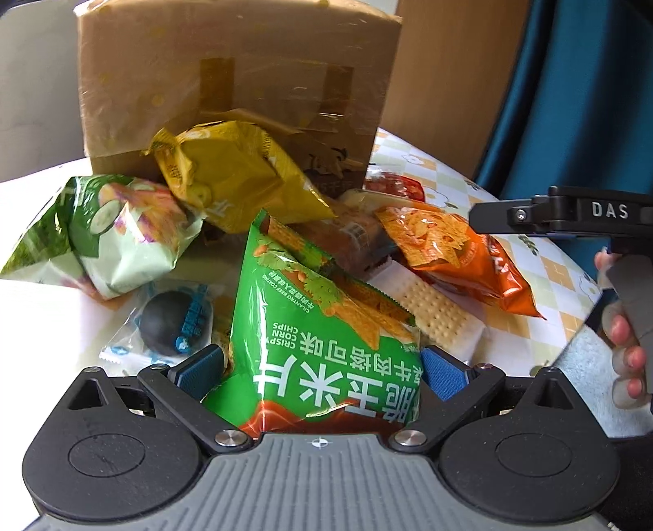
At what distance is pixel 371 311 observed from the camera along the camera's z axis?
0.131 metres

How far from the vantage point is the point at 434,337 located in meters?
0.191

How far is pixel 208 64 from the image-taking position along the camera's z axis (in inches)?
6.78

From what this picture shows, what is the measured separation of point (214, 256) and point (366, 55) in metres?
0.216

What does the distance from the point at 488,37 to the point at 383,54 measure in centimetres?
53.7

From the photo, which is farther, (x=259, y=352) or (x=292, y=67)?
(x=292, y=67)

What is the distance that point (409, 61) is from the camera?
548 millimetres

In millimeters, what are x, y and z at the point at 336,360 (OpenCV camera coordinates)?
(5, 29, 103)

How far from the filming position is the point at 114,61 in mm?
137

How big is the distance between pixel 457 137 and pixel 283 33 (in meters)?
0.614

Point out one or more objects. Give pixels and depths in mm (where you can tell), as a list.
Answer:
- taped cardboard box (229, 82): 189 mm
- yellow bag (229, 180): 147 mm
- pale green bag (110, 233)

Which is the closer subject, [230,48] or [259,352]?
[259,352]

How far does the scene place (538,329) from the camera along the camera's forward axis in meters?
0.237

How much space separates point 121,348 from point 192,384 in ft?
0.327

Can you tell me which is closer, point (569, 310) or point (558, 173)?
point (569, 310)

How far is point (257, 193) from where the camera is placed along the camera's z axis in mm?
158

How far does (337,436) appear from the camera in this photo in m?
0.062

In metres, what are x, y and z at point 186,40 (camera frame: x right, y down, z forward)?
(-0.096, -0.165, 0.151)
